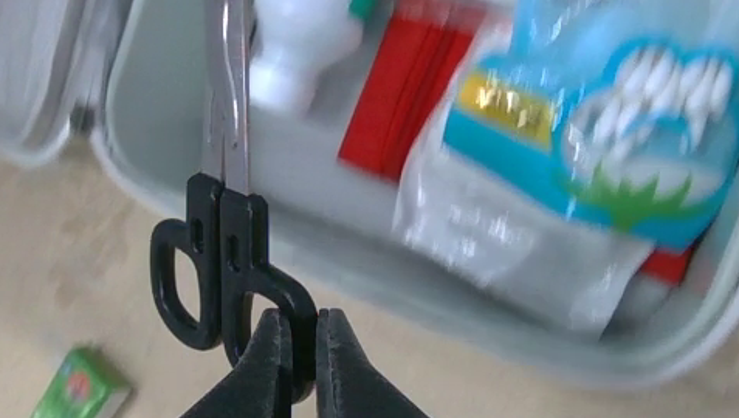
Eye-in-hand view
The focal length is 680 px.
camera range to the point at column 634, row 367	18.2 cm
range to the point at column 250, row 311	15.4 cm
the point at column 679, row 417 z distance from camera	25.3 cm
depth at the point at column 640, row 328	24.6 cm
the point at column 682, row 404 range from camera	25.3 cm
